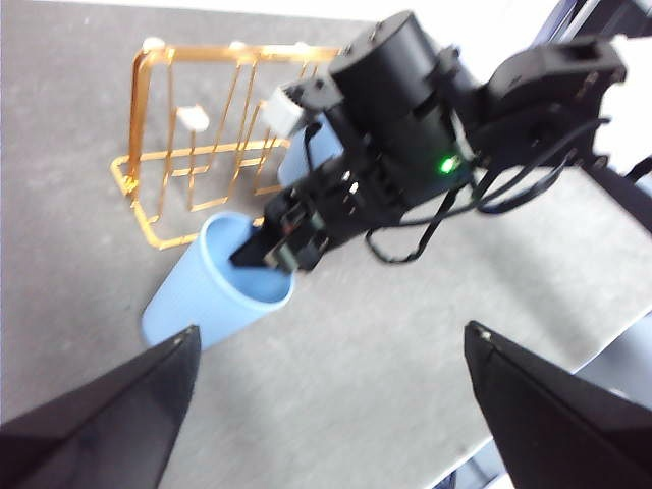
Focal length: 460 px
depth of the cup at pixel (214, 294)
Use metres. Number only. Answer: 0.315
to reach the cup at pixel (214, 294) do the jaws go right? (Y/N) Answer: N.
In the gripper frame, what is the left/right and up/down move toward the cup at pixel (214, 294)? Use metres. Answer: left by 0.081 / down by 0.070
